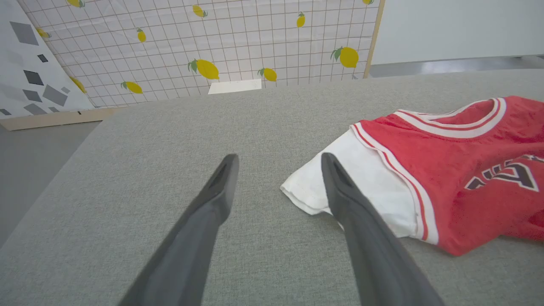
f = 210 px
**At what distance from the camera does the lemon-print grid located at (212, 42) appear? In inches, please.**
31.1 in

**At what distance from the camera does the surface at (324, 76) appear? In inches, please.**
35.9 in

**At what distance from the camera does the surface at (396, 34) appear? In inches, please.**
39.0 in

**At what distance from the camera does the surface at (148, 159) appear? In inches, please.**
11.0 in

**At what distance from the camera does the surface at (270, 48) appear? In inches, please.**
32.2 in

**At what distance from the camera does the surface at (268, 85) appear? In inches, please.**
36.4 in

